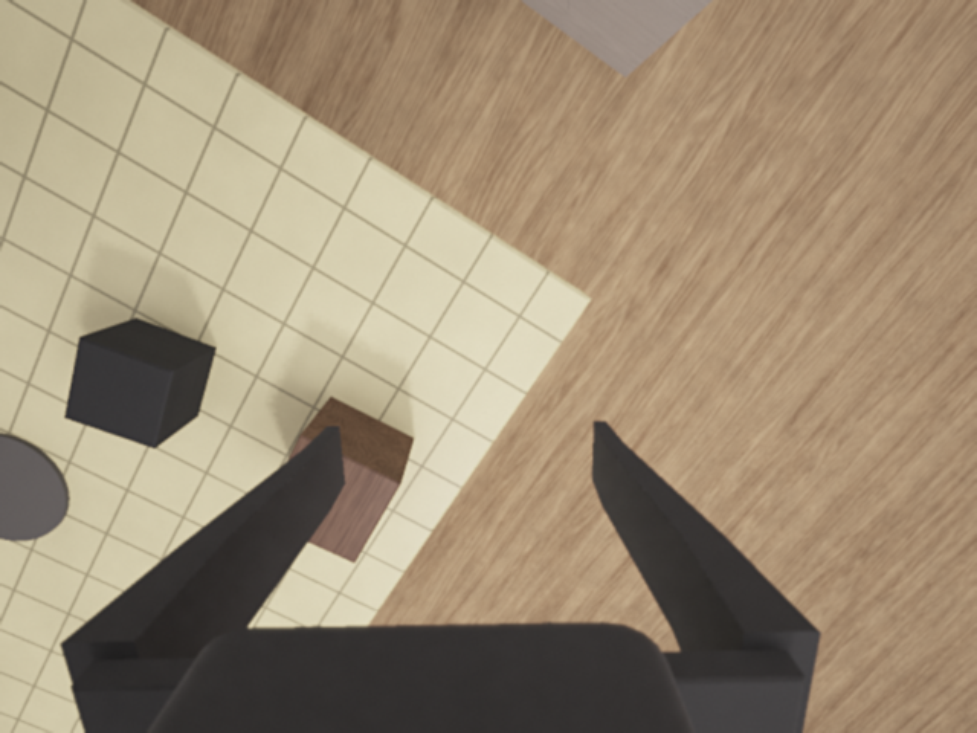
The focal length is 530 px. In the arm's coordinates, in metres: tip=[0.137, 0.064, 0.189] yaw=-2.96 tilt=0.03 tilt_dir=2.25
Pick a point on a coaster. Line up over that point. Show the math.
Coaster: pixel (29, 490)
Going straight down, the gripper lands at: (475, 333)
Gap right in the picture ≈ -0.318 m
Gap up in the picture ≈ -0.107 m
Picture right, in the arm's axes = (cos(yaw), sin(yaw)) = (cos(-2.96), sin(-2.96)) = (-0.984, -0.181)
Picture up, in the arm's axes = (-sin(yaw), cos(yaw)) = (0.181, -0.984)
Move = gap right × picture right + gap up × picture up = -0.318 × (-0.984, -0.181) + (-0.107) × (0.181, -0.984) = (0.294, 0.163) m
Goal = tip + move = (0.137, 0.064) + (0.294, 0.163) = (0.431, 0.227) m
Distance to move = √(0.294² + 0.163²) = 0.336 m
Already lined up (within 0.02 m)? 0.336 ≥ 0.02, so no
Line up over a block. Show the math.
Block: pixel (365, 475)
Going straight down, the gripper lands at: (475, 333)
Gap right in the picture ≈ -0.064 m
Gap up in the picture ≈ -0.068 m
Picture right, in the arm's axes = (cos(yaw), sin(yaw)) = (cos(-2.96), sin(-2.96)) = (-0.984, -0.181)
Picture up, in the arm's axes = (-sin(yaw), cos(yaw)) = (0.181, -0.984)
Move = gap right × picture right + gap up × picture up = -0.064 × (-0.984, -0.181) + (-0.068) × (0.181, -0.984) = (0.051, 0.078) m
Goal = tip + move = (0.137, 0.064) + (0.051, 0.078) = (0.188, 0.142) m
Distance to move = √(0.051² + 0.078²) = 0.093 m
Already lined up (within 0.02 m)? 0.093 ≥ 0.02, so no
